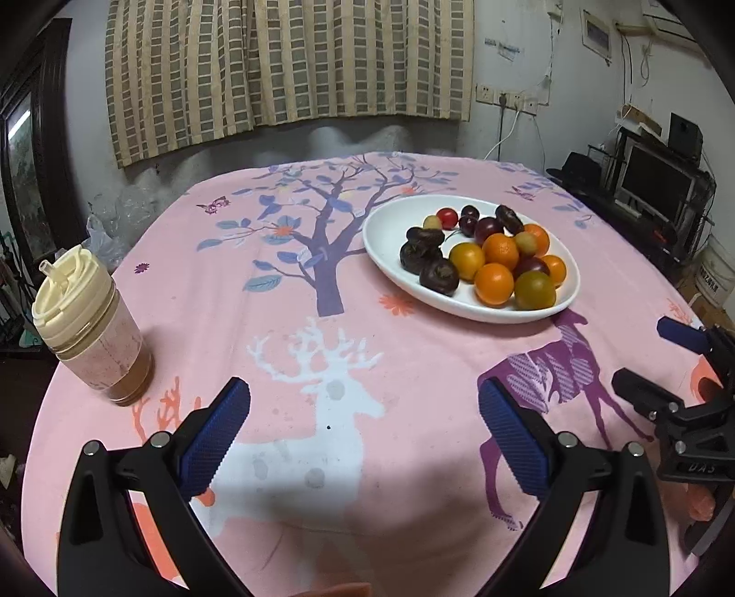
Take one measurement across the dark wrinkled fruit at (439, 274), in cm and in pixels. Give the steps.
True size ~ 3.5 cm
Edge pixels: (424, 267), (458, 284)
Apparent size = sqrt((458 - 424)**2 + (284 - 267)**2) = 38 px
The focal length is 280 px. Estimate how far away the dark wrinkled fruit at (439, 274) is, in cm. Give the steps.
Distance from the camera = focal length * true size / apparent size = 280 * 3.5 / 38 = 25.8 cm
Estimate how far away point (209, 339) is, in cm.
22.7
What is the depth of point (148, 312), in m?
0.248
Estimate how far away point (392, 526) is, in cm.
12.3
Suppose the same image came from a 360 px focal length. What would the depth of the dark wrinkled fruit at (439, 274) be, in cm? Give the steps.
Distance from the camera = focal length * true size / apparent size = 360 * 3.5 / 38 = 33.2 cm
